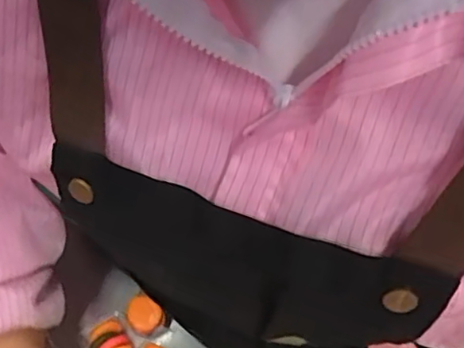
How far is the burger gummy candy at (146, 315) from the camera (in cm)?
50.4
